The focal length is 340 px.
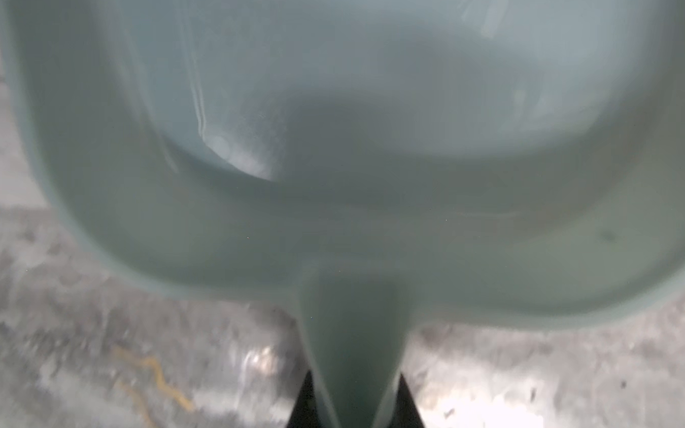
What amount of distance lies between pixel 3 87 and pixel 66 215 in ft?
0.11

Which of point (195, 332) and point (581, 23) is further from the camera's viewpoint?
point (195, 332)

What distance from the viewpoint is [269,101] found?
0.09 metres

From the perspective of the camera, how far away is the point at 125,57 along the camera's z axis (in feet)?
0.28

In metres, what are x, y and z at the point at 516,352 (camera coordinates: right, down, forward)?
(0.049, 0.036, 0.096)

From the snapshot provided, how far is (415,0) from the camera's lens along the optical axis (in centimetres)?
7.7

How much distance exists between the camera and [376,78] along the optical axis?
0.268 ft

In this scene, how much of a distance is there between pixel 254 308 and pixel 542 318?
7.9cm

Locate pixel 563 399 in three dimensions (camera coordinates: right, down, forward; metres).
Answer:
(0.064, 0.050, 0.097)

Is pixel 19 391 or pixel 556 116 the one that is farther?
pixel 19 391

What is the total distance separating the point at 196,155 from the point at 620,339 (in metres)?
0.12

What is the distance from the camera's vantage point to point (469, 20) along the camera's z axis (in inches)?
3.04

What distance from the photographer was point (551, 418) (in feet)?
0.32

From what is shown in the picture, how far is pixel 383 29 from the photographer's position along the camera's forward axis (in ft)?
0.26

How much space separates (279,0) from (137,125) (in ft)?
0.15

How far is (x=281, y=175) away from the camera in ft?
0.29

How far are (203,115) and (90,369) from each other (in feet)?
0.26

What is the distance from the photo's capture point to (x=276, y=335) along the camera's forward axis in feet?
0.33

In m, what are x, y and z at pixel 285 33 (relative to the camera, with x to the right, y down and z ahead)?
(-0.013, -0.041, 0.081)

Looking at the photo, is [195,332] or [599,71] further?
[195,332]
